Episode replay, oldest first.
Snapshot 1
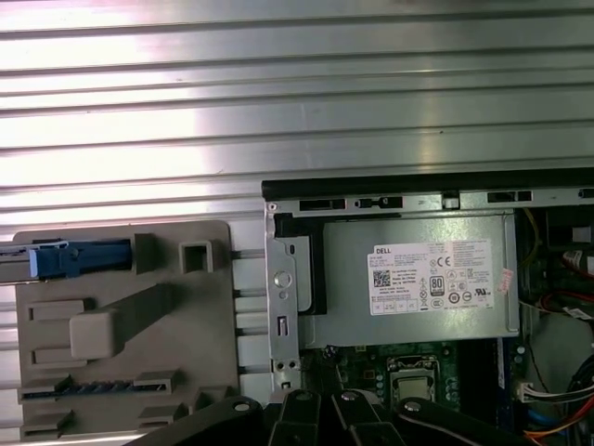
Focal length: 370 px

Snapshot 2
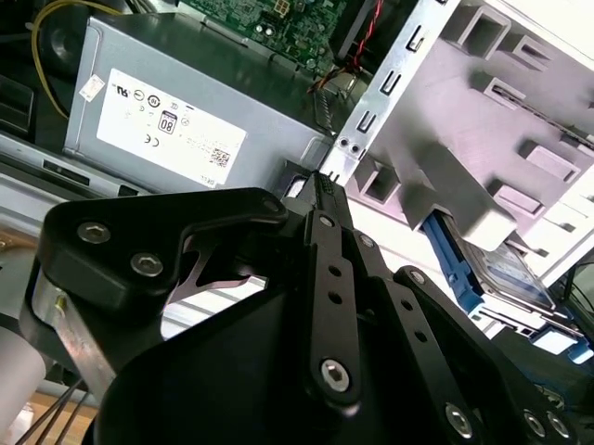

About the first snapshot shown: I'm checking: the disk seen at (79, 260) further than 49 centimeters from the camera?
no

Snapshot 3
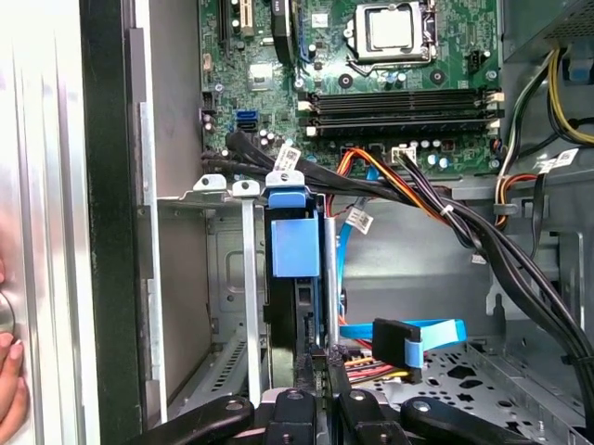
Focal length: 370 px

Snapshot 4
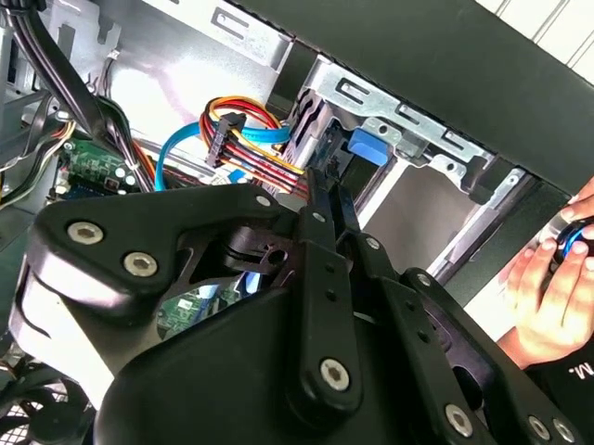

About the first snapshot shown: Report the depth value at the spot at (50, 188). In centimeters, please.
37.5 centimeters

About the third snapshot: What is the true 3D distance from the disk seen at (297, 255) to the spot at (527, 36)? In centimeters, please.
25.4 centimeters

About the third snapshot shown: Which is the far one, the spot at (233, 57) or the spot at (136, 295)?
the spot at (233, 57)

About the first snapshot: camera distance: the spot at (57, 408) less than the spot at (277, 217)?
no

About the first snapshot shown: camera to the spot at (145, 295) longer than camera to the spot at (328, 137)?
no

